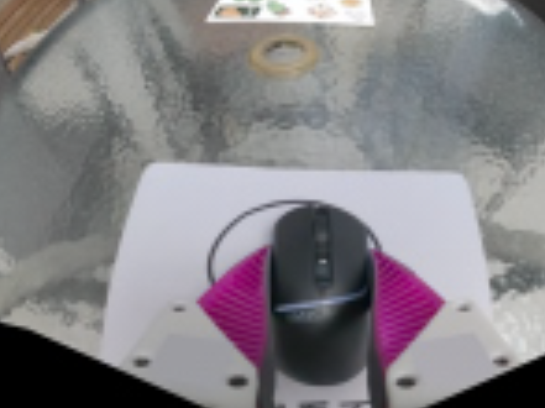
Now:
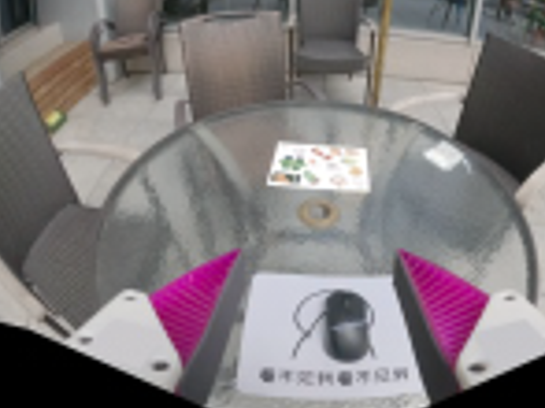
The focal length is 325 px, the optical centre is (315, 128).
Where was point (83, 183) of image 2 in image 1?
[55, 96]
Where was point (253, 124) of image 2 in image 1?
out of view
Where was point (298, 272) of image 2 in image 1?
[230, 157]
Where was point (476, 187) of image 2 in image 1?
[533, 43]
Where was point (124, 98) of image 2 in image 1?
[104, 3]
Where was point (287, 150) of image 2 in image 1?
out of view
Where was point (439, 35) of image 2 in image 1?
out of view
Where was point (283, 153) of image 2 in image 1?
out of view
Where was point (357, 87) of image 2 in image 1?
out of view
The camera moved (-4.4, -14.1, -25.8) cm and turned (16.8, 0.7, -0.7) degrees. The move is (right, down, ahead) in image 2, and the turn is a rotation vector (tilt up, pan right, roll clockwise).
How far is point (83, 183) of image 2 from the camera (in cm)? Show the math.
In image 1: (55, 96)
Lens distortion: too large to triangulate
Depth by eye ≈ 164.1 cm
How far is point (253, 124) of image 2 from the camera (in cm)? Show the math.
In image 1: out of view, so can't triangulate
Depth by eye ≈ 86.9 cm
